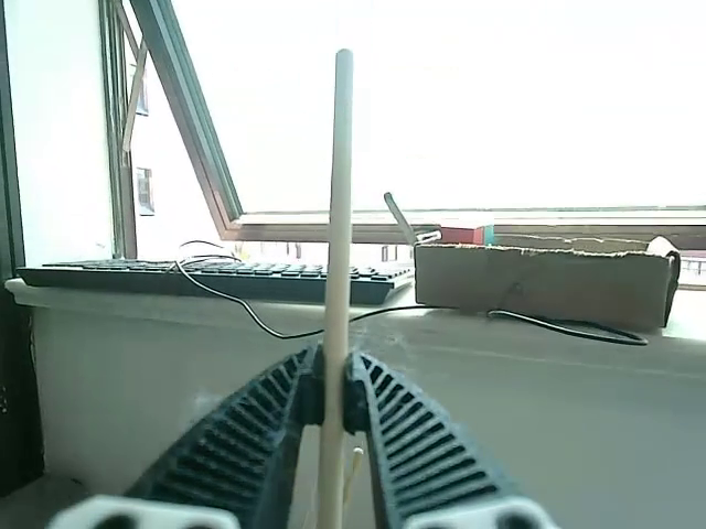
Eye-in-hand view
<question>At what distance from the camera does the keyboard at pixel <211, 276> appear (centimetres)?</question>
<answer>48.4cm</answer>
<question>Give me the range from the camera to the cardboard box at pixel <546, 282>. Answer in centimetres.</question>
<answer>36.3cm</answer>
<question>From where this photo was taken, how far away is the surface at <164, 194> (centimetres)?</question>
<answer>83.7cm</answer>
<question>the depth at the surface at <250, 459> (centimetres)?</question>
<answer>8.8cm</answer>
<question>For my depth test, please say which of the surface at <399, 505> and the surface at <235, 128> is the farther object.</question>
<answer>the surface at <235, 128></answer>
<question>what depth is the surface at <583, 121> at
Answer in centimetres.</question>
<answer>67.4cm</answer>
